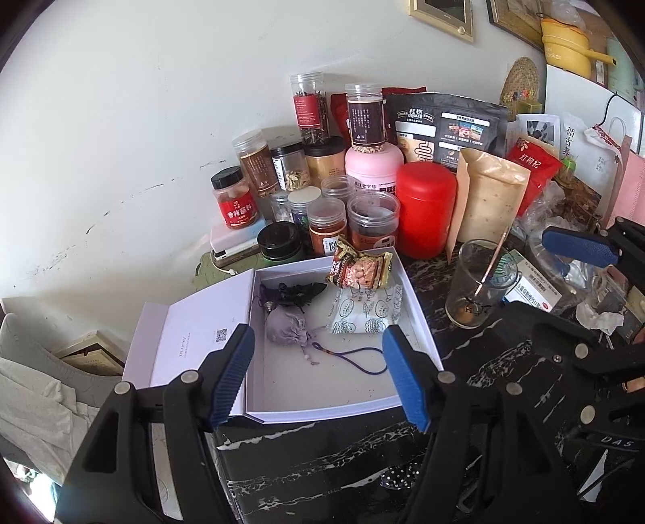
Comparing how far the spot at x=185, y=77 and the spot at x=264, y=105 are from the camera, the nearer is the spot at x=185, y=77.
The spot at x=208, y=121 and the spot at x=384, y=412 differ in depth, and the closer of them is the spot at x=384, y=412.
distance from the spot at x=264, y=105 to the spot at x=149, y=240 is roughly 0.37 meters
Ranking the spot at x=149, y=240 and the spot at x=339, y=260 by depth, the farther comes out as the spot at x=149, y=240.
The camera depth at the spot at x=376, y=197 is 0.40 meters.
